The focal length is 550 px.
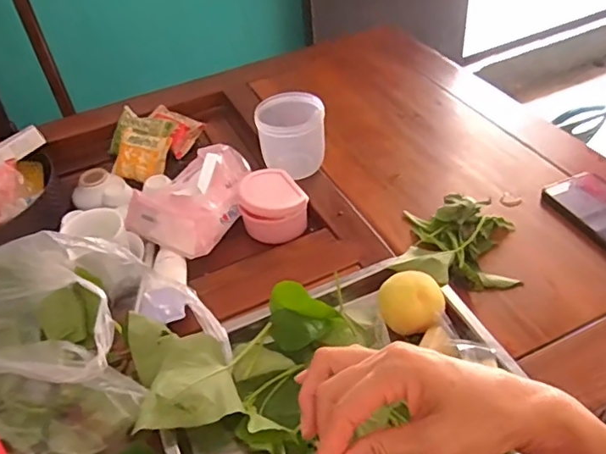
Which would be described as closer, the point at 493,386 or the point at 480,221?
the point at 493,386

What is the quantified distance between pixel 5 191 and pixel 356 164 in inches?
18.35

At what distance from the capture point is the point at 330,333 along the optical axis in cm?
53.4

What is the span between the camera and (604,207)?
0.629m

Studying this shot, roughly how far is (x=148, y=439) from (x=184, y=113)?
1.973ft

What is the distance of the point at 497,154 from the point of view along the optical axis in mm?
745

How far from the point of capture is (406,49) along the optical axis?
1.027 m

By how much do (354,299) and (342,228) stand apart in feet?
0.349

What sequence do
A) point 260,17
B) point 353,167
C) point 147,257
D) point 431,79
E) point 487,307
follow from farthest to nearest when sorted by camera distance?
point 260,17
point 431,79
point 353,167
point 147,257
point 487,307

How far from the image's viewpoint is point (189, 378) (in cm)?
49.5

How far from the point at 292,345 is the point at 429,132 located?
423mm

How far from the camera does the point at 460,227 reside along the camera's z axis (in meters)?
0.619

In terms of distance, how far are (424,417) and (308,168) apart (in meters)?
0.480

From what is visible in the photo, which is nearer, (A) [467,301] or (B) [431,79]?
(A) [467,301]

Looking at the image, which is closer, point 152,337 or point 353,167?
point 152,337

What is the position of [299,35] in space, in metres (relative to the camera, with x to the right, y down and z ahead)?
(-0.010, -0.558, 1.605)

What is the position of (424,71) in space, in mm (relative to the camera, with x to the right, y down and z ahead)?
(206, -264, 938)

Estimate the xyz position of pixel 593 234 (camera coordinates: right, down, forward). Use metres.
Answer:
(0.324, 0.008, 0.621)

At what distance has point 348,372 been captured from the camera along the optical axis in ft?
1.109

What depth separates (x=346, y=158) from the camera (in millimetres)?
771

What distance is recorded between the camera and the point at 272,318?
0.553 m

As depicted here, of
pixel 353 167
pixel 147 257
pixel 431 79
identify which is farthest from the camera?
pixel 431 79

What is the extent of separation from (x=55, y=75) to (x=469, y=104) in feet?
3.242
